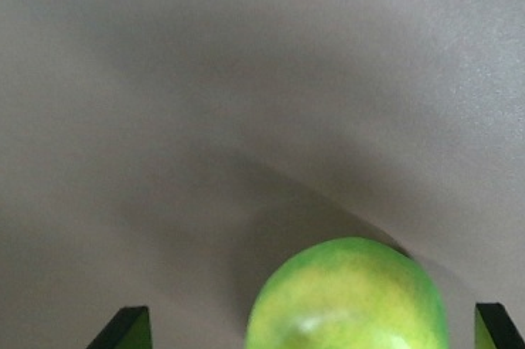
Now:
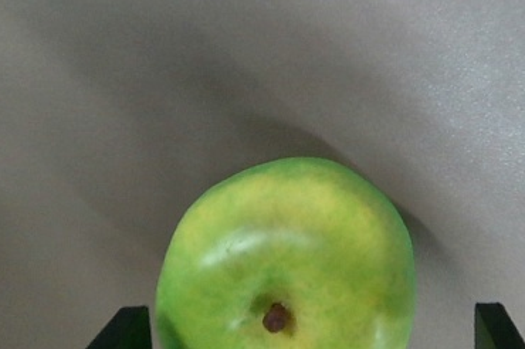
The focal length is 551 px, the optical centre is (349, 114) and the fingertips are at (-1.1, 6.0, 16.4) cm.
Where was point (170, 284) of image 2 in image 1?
out of view
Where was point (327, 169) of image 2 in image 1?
[358, 253]
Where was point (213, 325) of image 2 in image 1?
out of view
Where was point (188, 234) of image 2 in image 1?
[259, 329]
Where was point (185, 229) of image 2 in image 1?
[256, 324]
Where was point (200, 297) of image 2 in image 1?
out of view
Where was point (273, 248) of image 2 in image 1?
[327, 332]
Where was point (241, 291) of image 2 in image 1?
out of view
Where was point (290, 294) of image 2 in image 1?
out of view
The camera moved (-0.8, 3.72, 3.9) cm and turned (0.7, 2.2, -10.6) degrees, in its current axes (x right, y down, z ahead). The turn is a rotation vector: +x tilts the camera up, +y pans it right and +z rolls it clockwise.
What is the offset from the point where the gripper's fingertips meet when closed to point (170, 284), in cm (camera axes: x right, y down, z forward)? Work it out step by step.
Same point in image 1: out of view, so can't triangulate
Depth ≈ 15.1 cm
Right of the camera = (x − centre x) × depth / focal length = (170 − 349) × 15.1 / 551 = -4.9 cm
Down from the camera = (y − centre y) × depth / focal length = (284 − 114) × 15.1 / 551 = 4.7 cm
Offset = (right, down, depth) − fingertips = (-4.9, 4.7, 15.1) − (-1.1, 6.0, 16.4) = (-3.8, -1.3, -1.3) cm
Would closing now pinch that exact spot? maybe
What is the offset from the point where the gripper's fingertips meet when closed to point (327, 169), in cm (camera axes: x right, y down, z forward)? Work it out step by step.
Same point in image 1: (358, 253)
Lens distortion: small
Corrected for the turn = (358, 253) rotated by (-0.7, -2.2, 10.6) degrees = (310, 258)
Parallax in y = 258 − 169 = 89 px
Pixels from centre = 258 − 114 = 144 px
Depth = (focal length × move down − pixels from centre × move ahead) / parallax = (551 × 3.72 − 144 × 3.9) / 89 = (2049.72 − 561.6) / 89 = 1488.12 / 89 = 16.7 cm
Right of the camera = (x − centre x) × depth / focal length = (327 − 349) × 16.7 / 551 = -0.7 cm
Down from the camera = (y − centre y) × depth / focal length = (169 − 114) × 16.7 / 551 = 1.7 cm
Offset = (right, down, depth) − fingertips = (-0.7, 1.7, 16.7) − (-1.1, 6.0, 16.4) = (0.4, -4.3, 0.3) cm
Would closing now pinch that exact spot? no
